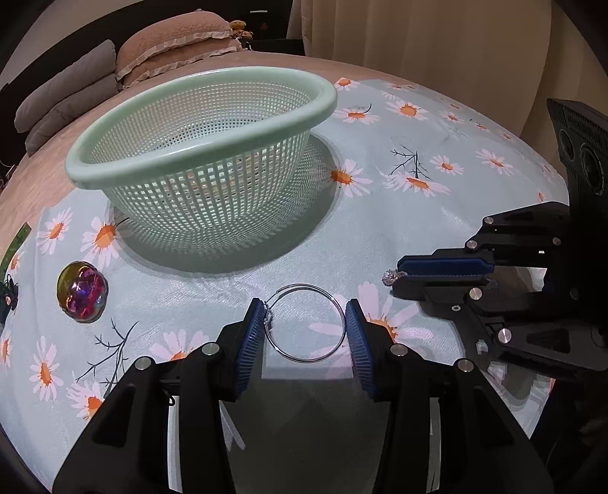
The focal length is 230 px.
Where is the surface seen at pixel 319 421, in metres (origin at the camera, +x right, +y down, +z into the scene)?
(0.007, 0.080, 0.086)

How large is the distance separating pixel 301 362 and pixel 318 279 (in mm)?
49

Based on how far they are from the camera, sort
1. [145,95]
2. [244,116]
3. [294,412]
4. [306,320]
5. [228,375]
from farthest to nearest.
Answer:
1. [244,116]
2. [145,95]
3. [306,320]
4. [294,412]
5. [228,375]

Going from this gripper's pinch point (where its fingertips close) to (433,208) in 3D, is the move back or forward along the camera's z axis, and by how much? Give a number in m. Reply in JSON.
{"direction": "forward", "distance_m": 0.041}

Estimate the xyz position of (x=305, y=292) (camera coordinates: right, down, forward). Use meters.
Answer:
(0.001, 0.025, 0.128)

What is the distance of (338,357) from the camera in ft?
0.347

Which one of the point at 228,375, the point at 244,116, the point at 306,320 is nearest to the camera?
the point at 228,375

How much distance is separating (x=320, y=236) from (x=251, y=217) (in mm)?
49

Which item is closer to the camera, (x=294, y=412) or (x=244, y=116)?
(x=294, y=412)

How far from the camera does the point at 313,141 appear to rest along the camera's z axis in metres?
0.220

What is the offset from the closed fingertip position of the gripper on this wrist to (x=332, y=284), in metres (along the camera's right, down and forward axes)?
(0.017, -0.014, 0.001)

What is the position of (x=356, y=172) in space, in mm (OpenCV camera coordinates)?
(47, -66, 195)

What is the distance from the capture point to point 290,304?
124 millimetres

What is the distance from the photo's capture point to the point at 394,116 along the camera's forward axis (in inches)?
10.84

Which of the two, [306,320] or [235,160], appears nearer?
[235,160]

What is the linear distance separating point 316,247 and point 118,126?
0.215 metres

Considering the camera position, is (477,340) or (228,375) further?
(477,340)

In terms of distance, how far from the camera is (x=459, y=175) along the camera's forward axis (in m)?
0.208

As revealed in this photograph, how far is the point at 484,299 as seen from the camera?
86 mm

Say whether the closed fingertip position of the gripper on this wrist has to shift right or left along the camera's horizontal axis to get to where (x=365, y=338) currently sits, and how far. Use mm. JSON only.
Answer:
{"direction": "right", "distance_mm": 25}

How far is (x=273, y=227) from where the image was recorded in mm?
155

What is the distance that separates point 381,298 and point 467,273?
54mm

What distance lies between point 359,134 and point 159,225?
8.50 inches

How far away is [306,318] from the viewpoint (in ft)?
0.391

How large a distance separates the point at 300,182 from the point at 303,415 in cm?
16.0

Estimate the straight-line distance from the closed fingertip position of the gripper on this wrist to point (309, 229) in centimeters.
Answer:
5.3

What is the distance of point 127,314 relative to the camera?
0.110 meters
